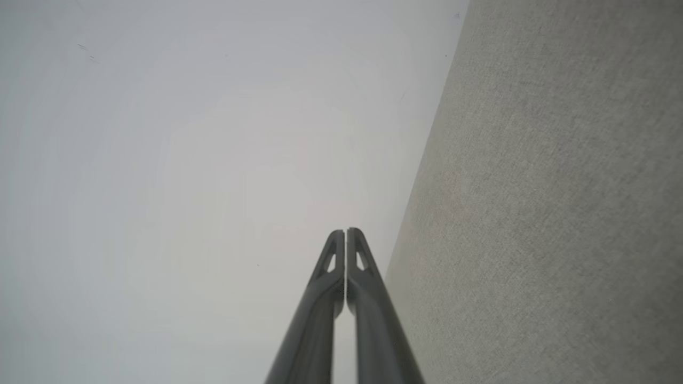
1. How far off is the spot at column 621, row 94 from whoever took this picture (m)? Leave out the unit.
0.126
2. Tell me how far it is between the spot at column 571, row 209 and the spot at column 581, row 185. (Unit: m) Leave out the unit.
0.015
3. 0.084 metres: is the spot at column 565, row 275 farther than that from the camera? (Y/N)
Y
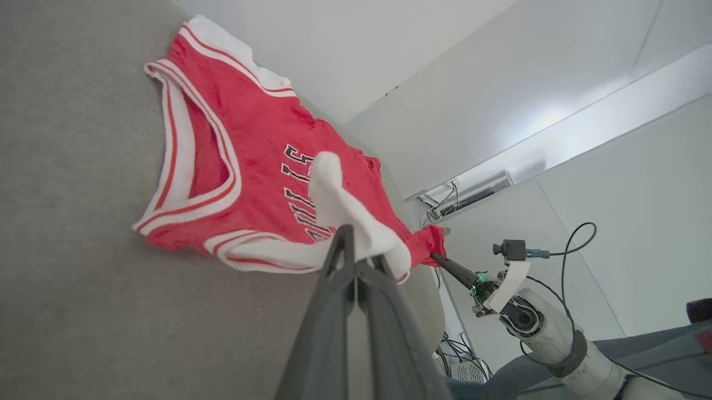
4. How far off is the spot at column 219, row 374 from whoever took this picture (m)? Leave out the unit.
0.184
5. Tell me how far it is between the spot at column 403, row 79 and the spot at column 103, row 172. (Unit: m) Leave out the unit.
0.732
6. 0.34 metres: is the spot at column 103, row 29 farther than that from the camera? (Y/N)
N
